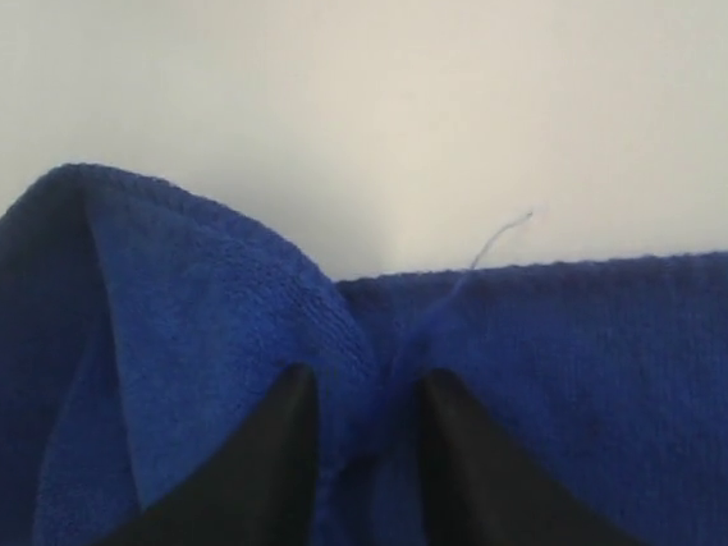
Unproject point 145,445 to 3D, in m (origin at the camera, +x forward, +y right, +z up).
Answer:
(0.136, -0.046, -0.036)

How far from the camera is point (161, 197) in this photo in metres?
0.141

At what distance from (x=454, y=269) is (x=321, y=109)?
0.056 meters

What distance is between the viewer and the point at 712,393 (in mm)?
100

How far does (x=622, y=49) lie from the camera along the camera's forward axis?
0.120 m

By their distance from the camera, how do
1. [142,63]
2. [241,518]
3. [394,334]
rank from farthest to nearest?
[142,63] → [394,334] → [241,518]

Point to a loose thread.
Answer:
[485, 247]

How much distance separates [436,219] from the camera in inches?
5.35

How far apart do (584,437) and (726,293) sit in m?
0.033

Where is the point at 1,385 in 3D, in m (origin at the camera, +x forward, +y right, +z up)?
(0.172, -0.097, -0.030)

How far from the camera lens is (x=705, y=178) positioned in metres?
0.110

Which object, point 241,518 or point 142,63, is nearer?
point 241,518

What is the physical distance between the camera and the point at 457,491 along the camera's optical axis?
0.277ft

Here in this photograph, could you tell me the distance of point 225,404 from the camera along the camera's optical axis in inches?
4.99

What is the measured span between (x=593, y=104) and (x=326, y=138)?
2.49 inches

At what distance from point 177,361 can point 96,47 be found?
134mm

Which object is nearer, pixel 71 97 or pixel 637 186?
pixel 637 186

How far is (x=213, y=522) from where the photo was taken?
0.227 feet
